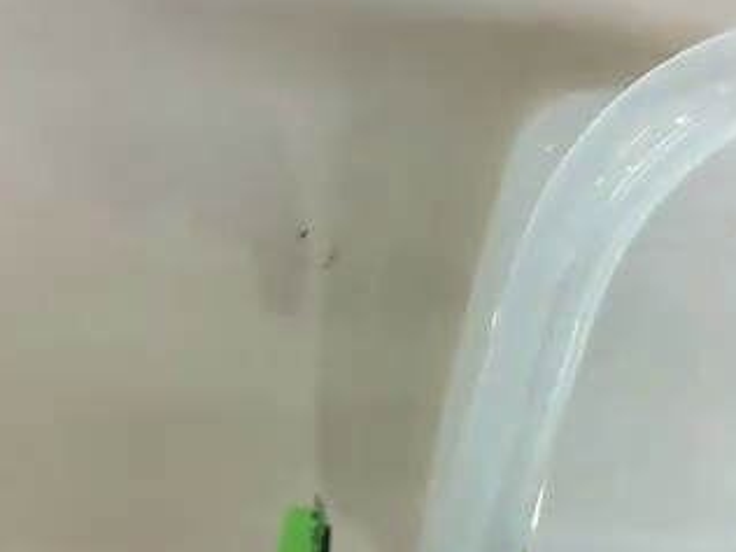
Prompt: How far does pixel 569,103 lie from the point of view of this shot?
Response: 182 millimeters.

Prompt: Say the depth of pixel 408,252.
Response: 191 millimeters.

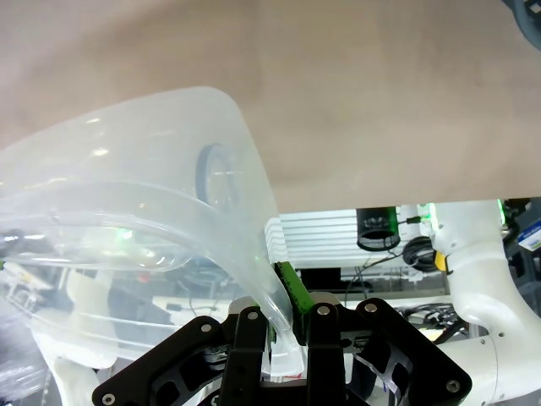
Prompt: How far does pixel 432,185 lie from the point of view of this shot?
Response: 320 millimeters.

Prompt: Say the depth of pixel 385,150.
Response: 287 millimeters.

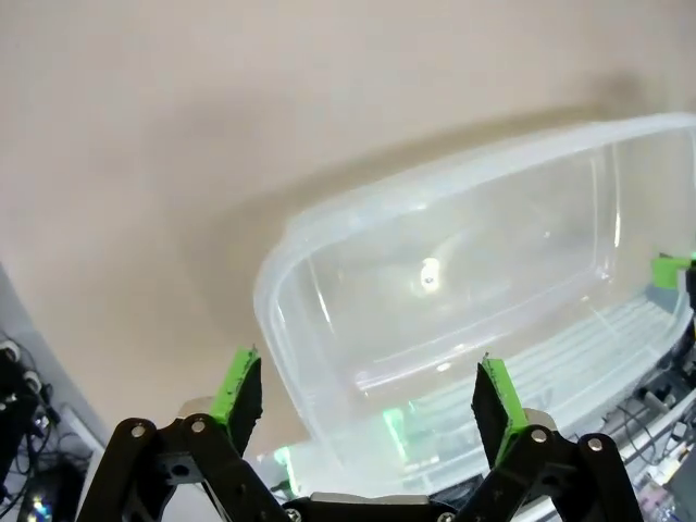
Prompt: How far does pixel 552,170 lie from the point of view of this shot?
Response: 278 millimeters.

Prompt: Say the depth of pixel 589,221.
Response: 307 millimeters.

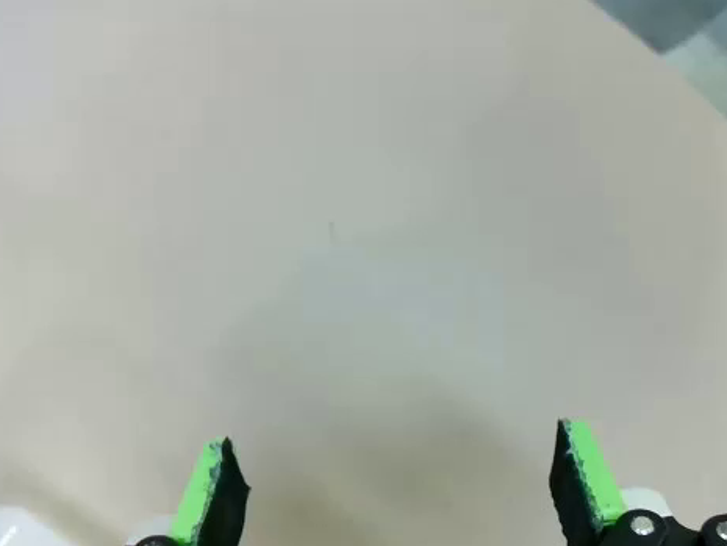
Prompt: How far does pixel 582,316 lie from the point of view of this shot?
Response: 259 millimeters.

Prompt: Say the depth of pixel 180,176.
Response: 250 millimeters.

